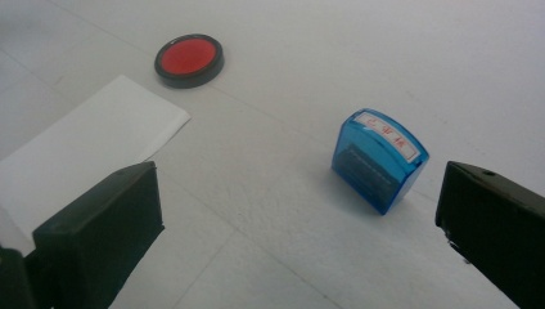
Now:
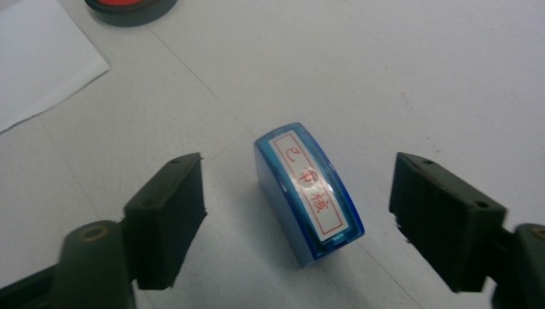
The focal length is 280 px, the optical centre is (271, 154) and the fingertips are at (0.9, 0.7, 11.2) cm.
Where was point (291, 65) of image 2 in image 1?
[323, 89]
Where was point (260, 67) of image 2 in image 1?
[301, 95]
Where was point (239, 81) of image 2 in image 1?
[290, 107]
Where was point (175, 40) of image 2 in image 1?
[232, 89]
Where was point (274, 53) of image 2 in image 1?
[308, 84]
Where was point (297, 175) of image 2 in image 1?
[380, 131]
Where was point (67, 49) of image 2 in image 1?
[153, 110]
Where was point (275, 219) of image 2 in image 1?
[352, 188]
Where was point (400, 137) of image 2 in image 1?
[417, 119]
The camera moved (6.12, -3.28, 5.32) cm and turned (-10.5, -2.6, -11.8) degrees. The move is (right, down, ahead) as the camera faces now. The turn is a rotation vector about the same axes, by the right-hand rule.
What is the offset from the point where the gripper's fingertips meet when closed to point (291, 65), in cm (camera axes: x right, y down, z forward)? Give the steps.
Match in image 1: (323, 89)
Lens distortion: small
Without the rotation = (323, 89) rotated by (10.5, 2.6, 11.8) degrees = (358, 46)
Shift in x = 358 − 291 = 67 px
Pixels from centre = 358 − 271 = 87 px
Depth = (focal length × move right − pixels from centre × move ahead) / shift = (280 × 6.12 − 87 × 5.32) / 67 = (1713.6 − 462.84) / 67 = 1250.76 / 67 = 18.7 cm
Right of the camera = (x − centre x) × depth / focal length = (291 − 271) × 18.7 / 280 = 1.3 cm
Down from the camera = (y − centre y) × depth / focal length = (65 − 154) × 18.7 / 280 = -5.9 cm
Offset = (right, down, depth) − fingertips = (1.3, -5.9, 18.7) − (0.9, 0.7, 11.2) = (0.4, -6.6, 7.5) cm
Would closing now pinch that exact spot? no
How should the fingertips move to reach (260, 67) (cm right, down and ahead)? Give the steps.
Match in image 1: (301, 95)
Lens distortion: small
Without the rotation = (301, 95) rotated by (10.5, 2.6, 11.8) degrees = (334, 48)
Shift in x = 334 − 260 = 74 px
Pixels from centre = 334 − 271 = 63 px
Depth = (focal length × move right − pixels from centre × move ahead) / shift = (280 × 6.12 − 63 × 5.32) / 74 = (1713.6 − 335.16) / 74 = 1378.44 / 74 = 18.6 cm
Right of the camera = (x − centre x) × depth / focal length = (260 − 271) × 18.6 / 280 = -0.7 cm
Down from the camera = (y − centre y) × depth / focal length = (67 − 154) × 18.6 / 280 = -5.8 cm
Offset = (right, down, depth) − fingertips = (-0.7, -5.8, 18.6) − (0.9, 0.7, 11.2) = (-1.6, -6.5, 7.4) cm
Would closing now pinch that exact spot? no
